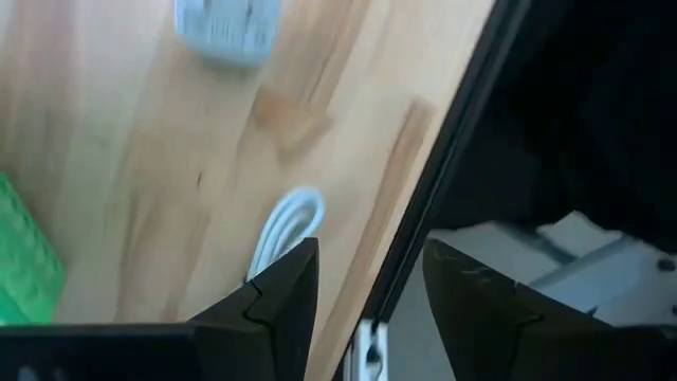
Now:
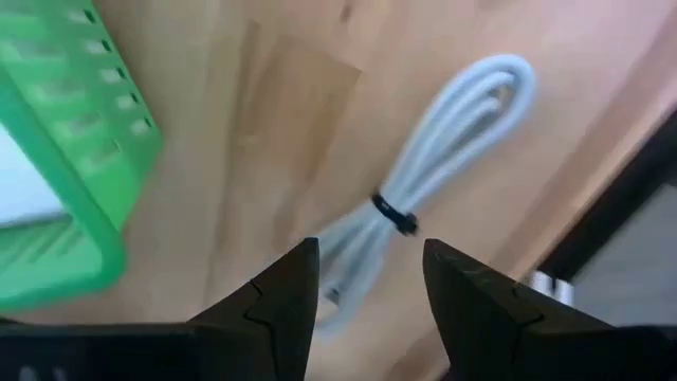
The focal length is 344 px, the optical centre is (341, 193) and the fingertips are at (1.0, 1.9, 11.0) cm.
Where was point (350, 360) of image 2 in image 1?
out of view
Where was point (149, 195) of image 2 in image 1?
[61, 312]
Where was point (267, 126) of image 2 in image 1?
[149, 255]
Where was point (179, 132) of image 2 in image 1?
[80, 269]
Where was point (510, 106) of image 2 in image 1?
[311, 220]
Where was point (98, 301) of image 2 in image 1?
out of view
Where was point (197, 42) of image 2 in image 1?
[94, 208]
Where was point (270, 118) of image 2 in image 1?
[151, 250]
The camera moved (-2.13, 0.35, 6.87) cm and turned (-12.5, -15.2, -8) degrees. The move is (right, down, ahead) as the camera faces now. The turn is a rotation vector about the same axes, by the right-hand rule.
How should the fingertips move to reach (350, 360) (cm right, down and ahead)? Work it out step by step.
Same point in image 1: out of view, so can't triangulate
Depth ≈ 17.0 cm
Right of the camera = (x − centre x) × depth / focal length = (350 − 341) × 17.0 / 344 = 0.4 cm
Down from the camera = (y − centre y) × depth / focal length = (360 − 193) × 17.0 / 344 = 8.3 cm
From the fingertips = (right, down, depth) − fingertips = (0.4, 8.3, 17.0) − (1.0, 1.9, 11.0) = (-0.6, 6.4, 6.0) cm
Between the fingers? no
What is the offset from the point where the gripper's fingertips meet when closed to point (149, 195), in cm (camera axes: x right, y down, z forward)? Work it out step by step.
Same point in image 1: (61, 312)
Lens distortion: too large to triangulate
Depth ≈ 12.2 cm
Right of the camera = (x − centre x) × depth / focal length = (149 − 341) × 12.2 / 344 = -6.8 cm
Down from the camera = (y − centre y) × depth / focal length = (195 − 193) × 12.2 / 344 = 0.1 cm
From the fingertips = (right, down, depth) − fingertips = (-6.8, 0.1, 12.2) − (1.0, 1.9, 11.0) = (-7.8, -1.8, 1.2) cm
Between the fingers? no
